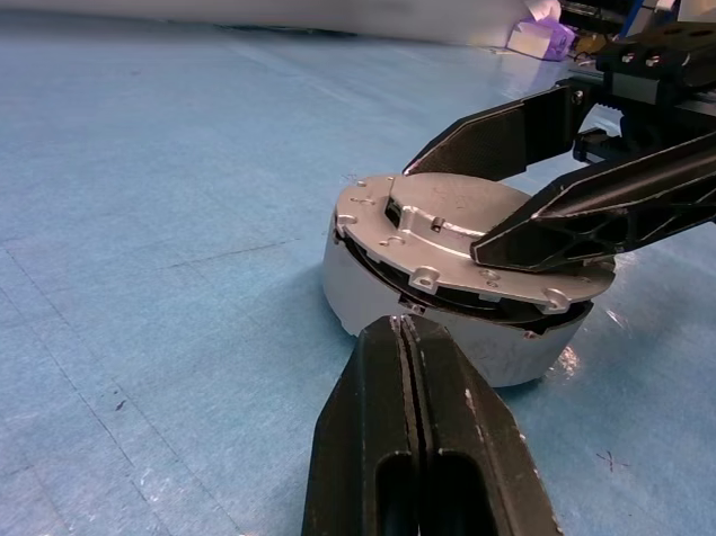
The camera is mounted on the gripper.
Depth of point (621, 453) from the viewer? (Unit: cm) Answer in JSON.
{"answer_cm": 13.8}
What's the z-distance of point (184, 434) from the camera? (Unit: cm) Answer in JSON.
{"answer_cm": 11.2}
What's the z-distance of point (139, 458) from the camera? (Unit: cm) Answer in JSON.
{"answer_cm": 10.4}
